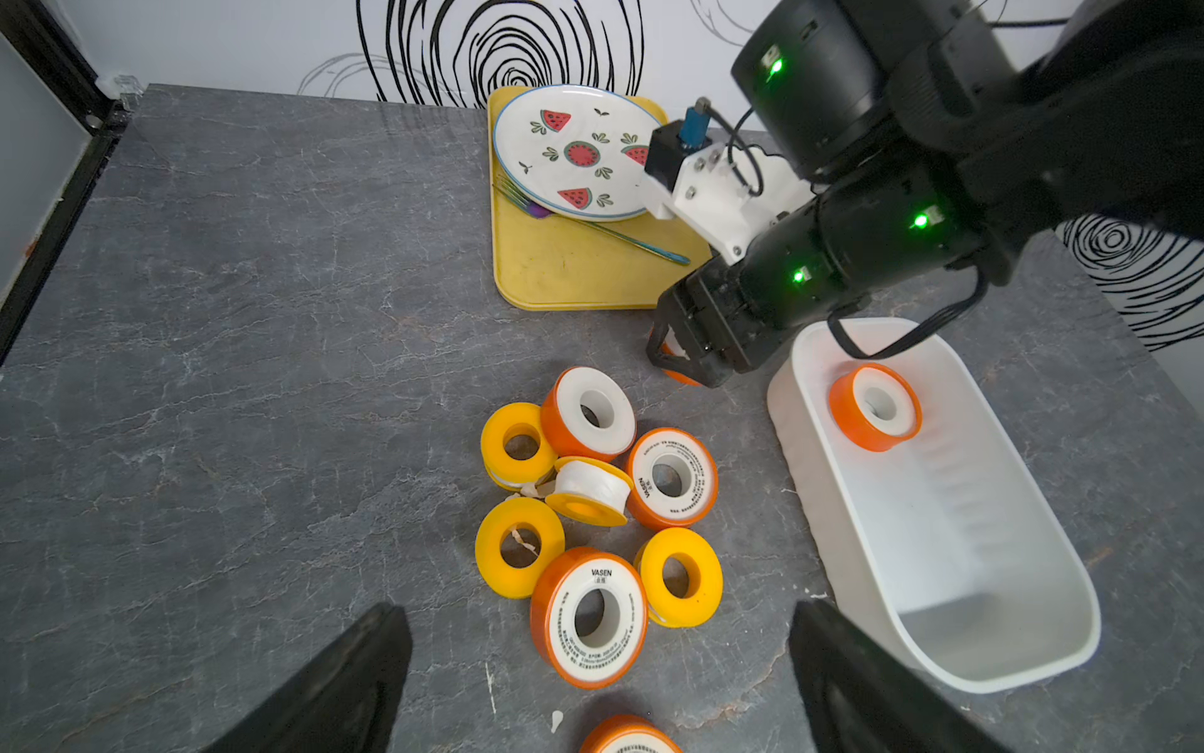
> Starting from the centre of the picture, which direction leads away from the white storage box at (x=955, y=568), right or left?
Left
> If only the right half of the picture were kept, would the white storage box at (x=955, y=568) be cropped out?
No
